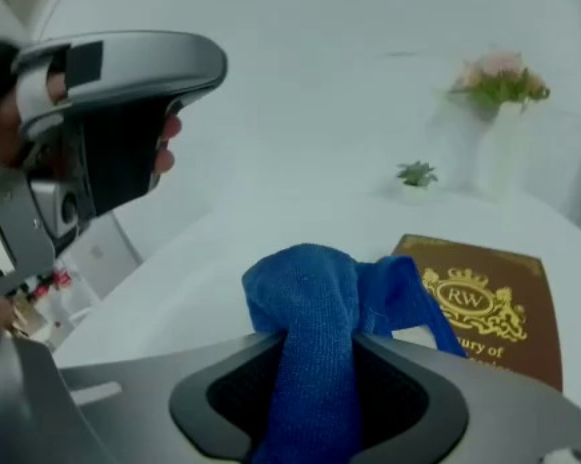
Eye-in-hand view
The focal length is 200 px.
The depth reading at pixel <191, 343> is 22cm.
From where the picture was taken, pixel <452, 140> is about 35cm away.
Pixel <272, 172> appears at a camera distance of 53cm.
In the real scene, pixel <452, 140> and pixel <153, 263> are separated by 75cm, point to point.
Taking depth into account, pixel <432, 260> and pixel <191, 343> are 29cm apart.
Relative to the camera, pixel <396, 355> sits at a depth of 7cm.
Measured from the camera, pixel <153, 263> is 44cm away.
